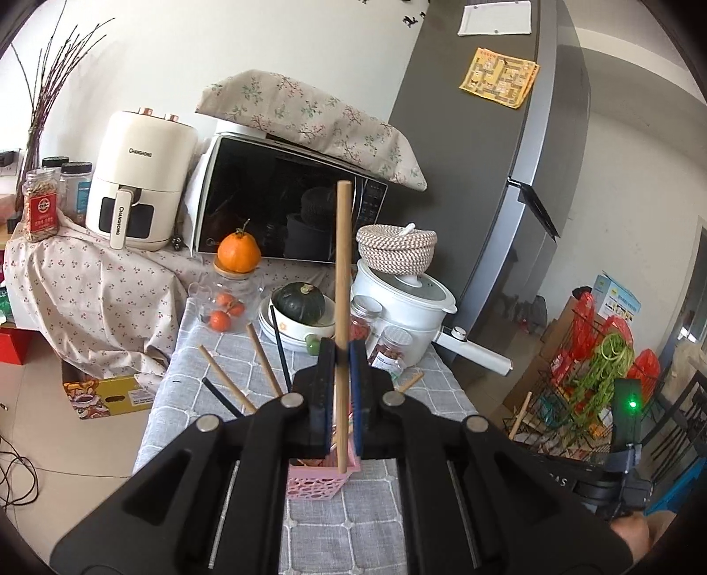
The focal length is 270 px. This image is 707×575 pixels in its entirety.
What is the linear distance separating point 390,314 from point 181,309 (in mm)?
449

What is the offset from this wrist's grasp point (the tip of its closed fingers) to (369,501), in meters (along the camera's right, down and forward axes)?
(0.036, 0.257, 0.134)

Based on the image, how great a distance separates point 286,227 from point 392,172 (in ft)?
0.971

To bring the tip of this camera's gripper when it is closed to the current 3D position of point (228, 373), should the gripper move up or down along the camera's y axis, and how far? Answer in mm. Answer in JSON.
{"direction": "down", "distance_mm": 121}

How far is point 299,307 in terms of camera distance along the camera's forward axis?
511 mm

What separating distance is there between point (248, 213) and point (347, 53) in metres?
0.712

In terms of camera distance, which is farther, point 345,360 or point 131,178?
point 131,178

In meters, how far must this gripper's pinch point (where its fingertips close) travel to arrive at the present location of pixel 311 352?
0.344

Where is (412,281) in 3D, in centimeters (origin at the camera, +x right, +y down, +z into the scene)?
(15.2, 0.8, 56.7)

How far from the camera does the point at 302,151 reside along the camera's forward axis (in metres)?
0.524

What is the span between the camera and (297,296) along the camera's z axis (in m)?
0.522

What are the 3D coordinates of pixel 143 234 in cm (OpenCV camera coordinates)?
(-41.5, -9.1, 45.5)

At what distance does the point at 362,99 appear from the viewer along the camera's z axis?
836 mm

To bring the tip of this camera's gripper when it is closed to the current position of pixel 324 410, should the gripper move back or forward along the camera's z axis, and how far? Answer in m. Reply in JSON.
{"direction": "back", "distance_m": 0.056}

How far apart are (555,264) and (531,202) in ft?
7.236

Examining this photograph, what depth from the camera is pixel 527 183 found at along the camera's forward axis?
541 mm

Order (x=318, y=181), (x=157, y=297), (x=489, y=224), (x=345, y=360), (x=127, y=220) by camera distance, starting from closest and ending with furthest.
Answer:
(x=345, y=360)
(x=127, y=220)
(x=157, y=297)
(x=318, y=181)
(x=489, y=224)

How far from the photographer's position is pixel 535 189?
0.555 m

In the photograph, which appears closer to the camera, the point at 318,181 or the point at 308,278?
the point at 318,181

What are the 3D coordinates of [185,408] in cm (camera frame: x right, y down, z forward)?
(-21.8, 18.2, 30.3)

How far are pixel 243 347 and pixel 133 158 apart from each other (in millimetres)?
436

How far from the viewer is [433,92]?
0.745 m

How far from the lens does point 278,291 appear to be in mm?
540

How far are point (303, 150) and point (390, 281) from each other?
32.8 cm

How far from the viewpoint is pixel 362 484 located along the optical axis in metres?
0.290

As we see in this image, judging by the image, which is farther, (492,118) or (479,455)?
(492,118)

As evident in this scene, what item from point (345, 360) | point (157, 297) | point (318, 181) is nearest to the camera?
point (345, 360)
